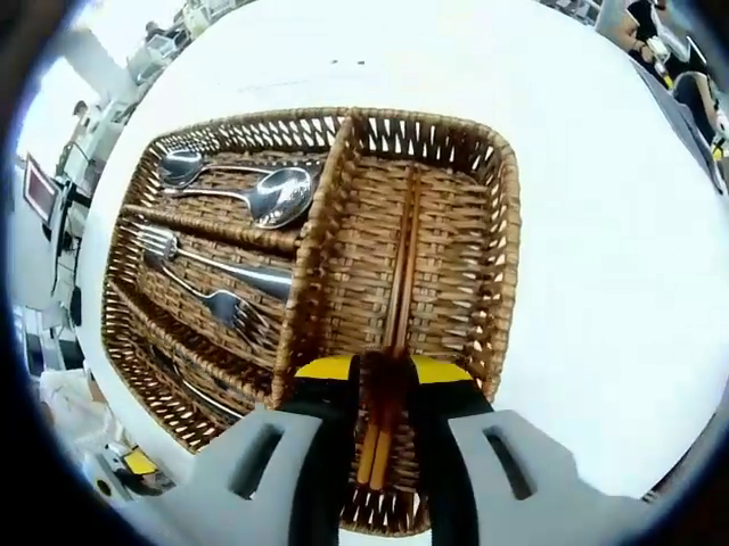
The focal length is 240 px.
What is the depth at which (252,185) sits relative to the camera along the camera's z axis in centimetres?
16.2

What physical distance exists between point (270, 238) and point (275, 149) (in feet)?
0.321

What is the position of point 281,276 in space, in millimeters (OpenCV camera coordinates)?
(-62, 15, 144)

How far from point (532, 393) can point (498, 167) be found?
0.481 feet

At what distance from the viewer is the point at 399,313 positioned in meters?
0.134

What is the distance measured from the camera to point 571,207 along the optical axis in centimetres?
14.2

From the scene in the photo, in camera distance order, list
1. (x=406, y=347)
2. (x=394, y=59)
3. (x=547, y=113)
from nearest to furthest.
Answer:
(x=406, y=347), (x=547, y=113), (x=394, y=59)

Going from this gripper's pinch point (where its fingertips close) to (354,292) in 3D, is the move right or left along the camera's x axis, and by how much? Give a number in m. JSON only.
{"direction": "left", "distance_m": 0.026}

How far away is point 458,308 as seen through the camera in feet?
0.433

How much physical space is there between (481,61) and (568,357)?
29.5cm

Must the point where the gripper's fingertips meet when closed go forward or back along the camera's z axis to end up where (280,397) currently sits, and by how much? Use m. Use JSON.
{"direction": "back", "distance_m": 0.036}

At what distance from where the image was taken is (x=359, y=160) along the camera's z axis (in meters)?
0.151

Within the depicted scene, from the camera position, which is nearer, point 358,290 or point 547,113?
point 358,290

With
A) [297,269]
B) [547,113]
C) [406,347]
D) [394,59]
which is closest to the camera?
[297,269]

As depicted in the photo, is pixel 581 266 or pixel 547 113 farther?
pixel 547 113

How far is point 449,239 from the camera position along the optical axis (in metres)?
0.142

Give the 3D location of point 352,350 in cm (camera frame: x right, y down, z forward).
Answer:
(-1.6, 5.7, 13.4)

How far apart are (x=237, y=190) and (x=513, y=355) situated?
231mm

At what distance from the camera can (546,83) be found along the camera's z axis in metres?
0.175

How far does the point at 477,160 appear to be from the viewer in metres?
0.135

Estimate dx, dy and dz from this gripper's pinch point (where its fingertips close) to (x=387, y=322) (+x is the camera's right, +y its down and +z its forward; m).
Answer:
(-0.006, -0.016, 0.006)

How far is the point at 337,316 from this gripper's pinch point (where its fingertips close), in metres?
0.041

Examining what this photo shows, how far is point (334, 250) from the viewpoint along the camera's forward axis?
0.143m

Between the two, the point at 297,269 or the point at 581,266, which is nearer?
the point at 297,269

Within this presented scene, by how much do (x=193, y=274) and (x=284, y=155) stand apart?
0.123 metres

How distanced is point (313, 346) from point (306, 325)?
0.020 meters

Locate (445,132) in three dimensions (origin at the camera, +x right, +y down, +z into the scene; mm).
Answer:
(36, -66, 117)
